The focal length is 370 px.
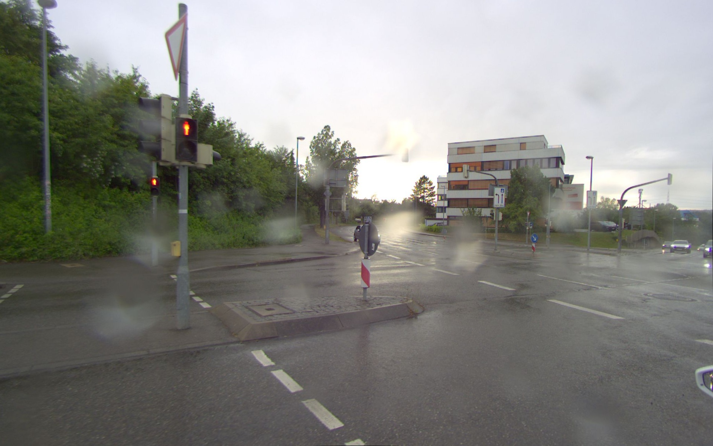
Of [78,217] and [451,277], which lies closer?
[451,277]

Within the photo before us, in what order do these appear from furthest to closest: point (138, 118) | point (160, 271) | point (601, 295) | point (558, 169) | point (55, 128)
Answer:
point (558, 169) > point (55, 128) > point (160, 271) > point (601, 295) > point (138, 118)

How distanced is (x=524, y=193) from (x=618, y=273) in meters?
43.5

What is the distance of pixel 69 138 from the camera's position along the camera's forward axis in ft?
49.0

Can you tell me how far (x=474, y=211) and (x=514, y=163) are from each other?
1157cm

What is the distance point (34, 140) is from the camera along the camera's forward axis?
14.0 metres

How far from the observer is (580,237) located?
51.1 meters

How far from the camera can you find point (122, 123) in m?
18.1

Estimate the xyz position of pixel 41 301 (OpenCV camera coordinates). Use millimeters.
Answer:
(-10352, 2367, 11914)

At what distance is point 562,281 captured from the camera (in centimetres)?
1102

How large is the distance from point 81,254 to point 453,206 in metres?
62.4

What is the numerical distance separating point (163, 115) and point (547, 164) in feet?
215

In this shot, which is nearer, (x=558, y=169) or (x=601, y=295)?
(x=601, y=295)

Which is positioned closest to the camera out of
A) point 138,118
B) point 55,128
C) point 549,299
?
point 138,118

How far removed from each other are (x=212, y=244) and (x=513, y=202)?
154 ft

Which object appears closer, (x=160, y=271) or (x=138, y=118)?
(x=138, y=118)

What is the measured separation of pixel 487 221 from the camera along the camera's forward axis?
184 feet

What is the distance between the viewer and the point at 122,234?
14131 mm

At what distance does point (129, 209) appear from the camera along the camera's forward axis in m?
16.1

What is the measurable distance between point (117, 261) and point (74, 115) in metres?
7.09

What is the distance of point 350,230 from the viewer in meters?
6.57

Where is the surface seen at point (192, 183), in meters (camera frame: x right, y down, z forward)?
(-9.21, -2.25, 20.26)

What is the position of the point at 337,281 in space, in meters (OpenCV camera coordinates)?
(-0.40, 0.97, 6.60)
